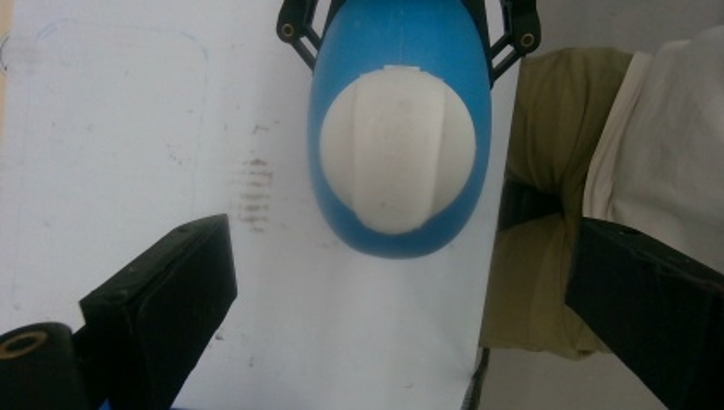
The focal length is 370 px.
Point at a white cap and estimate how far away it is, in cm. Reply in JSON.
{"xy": [398, 130], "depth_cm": 7.3}
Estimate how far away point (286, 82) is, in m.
0.362
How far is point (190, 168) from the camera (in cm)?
36.9
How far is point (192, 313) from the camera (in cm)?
7.7
